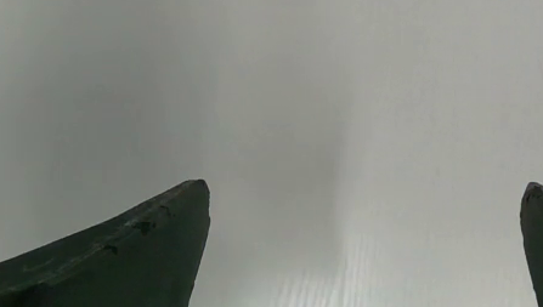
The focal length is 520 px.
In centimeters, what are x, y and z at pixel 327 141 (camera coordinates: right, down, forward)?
(3.1, -0.7, 28.8)

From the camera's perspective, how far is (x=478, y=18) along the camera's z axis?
30.4 centimetres

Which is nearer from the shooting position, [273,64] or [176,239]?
[176,239]

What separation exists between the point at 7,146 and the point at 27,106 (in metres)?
0.021

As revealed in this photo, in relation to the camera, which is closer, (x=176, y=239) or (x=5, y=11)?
(x=176, y=239)

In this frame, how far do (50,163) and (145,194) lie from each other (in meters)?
0.047

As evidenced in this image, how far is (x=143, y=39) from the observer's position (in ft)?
0.943

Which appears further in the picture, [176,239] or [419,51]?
[419,51]

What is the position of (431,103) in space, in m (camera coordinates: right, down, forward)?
(0.094, -0.029, 0.295)

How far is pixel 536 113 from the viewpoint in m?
0.300

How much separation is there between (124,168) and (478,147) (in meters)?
0.195

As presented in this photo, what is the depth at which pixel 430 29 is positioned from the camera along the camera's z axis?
11.81 inches

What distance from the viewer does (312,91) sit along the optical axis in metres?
0.291

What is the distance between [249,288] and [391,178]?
96 millimetres

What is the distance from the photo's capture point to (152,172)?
281 mm

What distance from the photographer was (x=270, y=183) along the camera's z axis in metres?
0.284

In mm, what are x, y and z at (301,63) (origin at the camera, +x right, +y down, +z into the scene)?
(18, -50, 292)

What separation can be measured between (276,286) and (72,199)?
0.110 metres

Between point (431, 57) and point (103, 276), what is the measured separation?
0.808 feet

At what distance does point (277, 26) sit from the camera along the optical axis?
0.963 ft

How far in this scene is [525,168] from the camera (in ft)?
0.971
